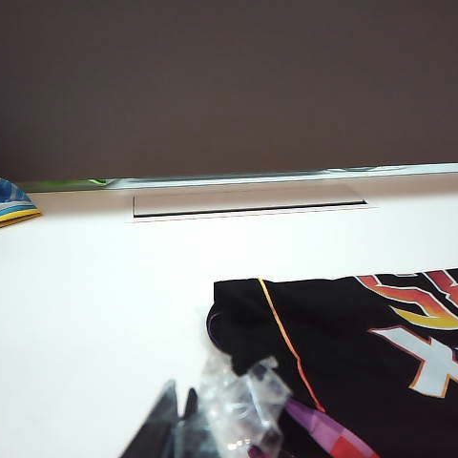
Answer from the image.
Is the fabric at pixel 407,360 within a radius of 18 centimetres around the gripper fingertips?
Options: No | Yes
No
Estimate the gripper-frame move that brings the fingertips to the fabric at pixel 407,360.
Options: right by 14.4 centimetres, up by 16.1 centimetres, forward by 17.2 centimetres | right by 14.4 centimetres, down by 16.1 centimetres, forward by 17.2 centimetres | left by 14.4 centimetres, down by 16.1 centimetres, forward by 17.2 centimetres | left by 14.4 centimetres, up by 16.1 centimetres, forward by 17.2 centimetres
right by 14.4 centimetres, down by 16.1 centimetres, forward by 17.2 centimetres
